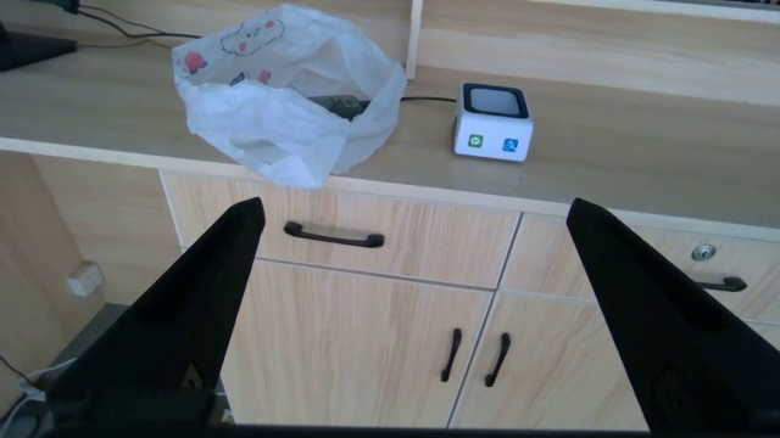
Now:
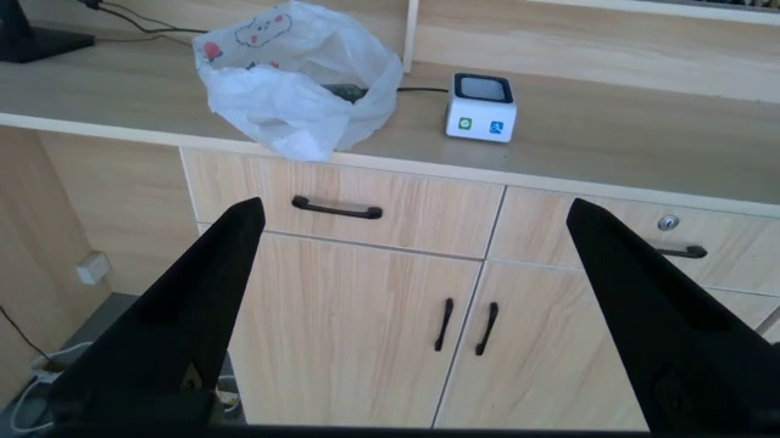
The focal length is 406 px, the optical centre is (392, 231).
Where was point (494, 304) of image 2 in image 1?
[506, 336]
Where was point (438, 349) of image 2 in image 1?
[444, 380]
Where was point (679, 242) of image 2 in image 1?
[714, 273]
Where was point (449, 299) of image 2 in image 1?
[456, 330]
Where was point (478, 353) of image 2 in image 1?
[488, 384]
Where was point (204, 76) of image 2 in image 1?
[182, 92]
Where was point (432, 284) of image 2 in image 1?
[438, 313]
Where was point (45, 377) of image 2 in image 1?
[35, 394]
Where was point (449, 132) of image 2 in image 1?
[457, 149]
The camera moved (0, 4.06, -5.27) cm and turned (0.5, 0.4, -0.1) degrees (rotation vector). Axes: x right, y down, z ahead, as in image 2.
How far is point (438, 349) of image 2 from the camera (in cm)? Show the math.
Same point in image 1: (444, 380)
Lens distortion: small
With the camera's turn undone = (444, 380) rotated by (-0.5, -0.4, 0.1) degrees = (441, 384)
Shift in y = 384 - 349 = 35 px
Pixels from centre = 384 - 231 = 153 px
Depth = (focal length * move down - pixels from centre * move ahead) / shift = (406 * 4.06 - 153 * (-5.27)) / 35 = (1648.36 - (-806.31)) / 35 = 2454.67 / 35 = 70.1 cm
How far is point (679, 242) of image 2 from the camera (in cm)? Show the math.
Same point in image 1: (714, 273)
Lens distortion: small
With the camera's turn undone = (714, 273) rotated by (-0.5, -0.4, 0.1) degrees = (710, 277)
Shift in y = 277 - 242 = 35 px
Pixels from centre = 277 - 231 = 46 px
Depth = (focal length * move down - pixels from centre * move ahead) / shift = (406 * 4.06 - 46 * (-5.27)) / 35 = (1648.36 - (-242.42)) / 35 = 1890.78 / 35 = 54.0 cm
